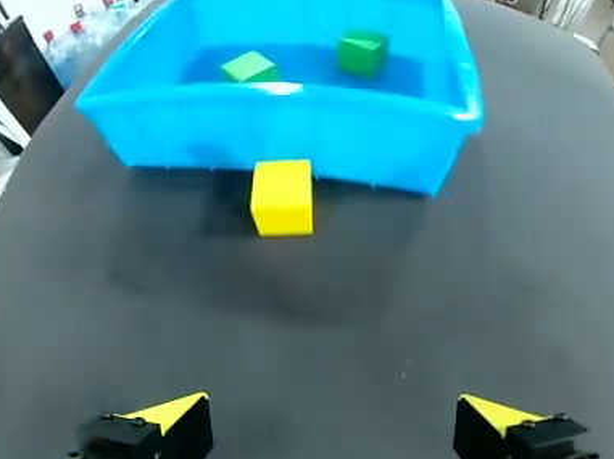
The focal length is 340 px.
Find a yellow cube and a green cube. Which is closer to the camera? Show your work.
Yellow cube: pixel (281, 184), depth ~ 16.7 cm
Green cube: pixel (248, 68), depth ~ 19.7 cm
Comparison: 16.7 < 19.7
Answer: yellow cube
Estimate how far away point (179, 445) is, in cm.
8.4
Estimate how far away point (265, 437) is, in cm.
15.4
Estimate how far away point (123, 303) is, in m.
0.176
